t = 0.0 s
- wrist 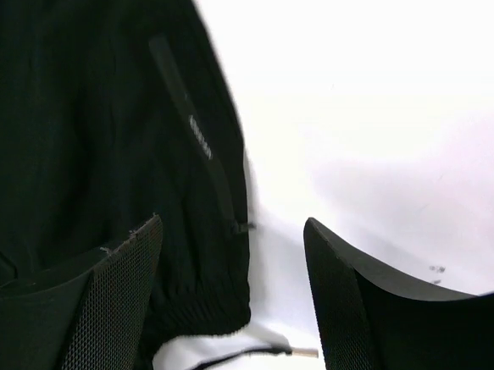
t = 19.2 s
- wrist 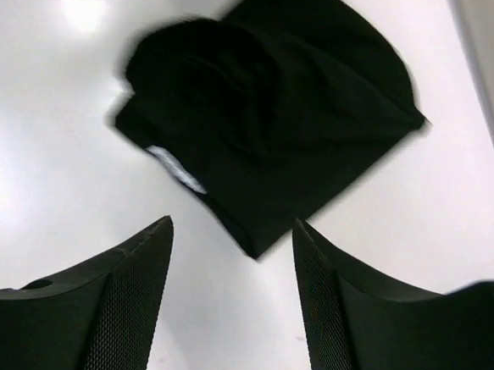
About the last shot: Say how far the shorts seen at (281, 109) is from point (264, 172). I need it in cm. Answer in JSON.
{"result_cm": 6.6}
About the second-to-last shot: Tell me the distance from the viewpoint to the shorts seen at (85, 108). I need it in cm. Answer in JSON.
{"result_cm": 24.9}
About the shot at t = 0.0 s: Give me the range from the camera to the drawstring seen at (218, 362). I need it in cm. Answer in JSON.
{"result_cm": 26.4}
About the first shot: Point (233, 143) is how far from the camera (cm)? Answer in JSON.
{"result_cm": 25.0}
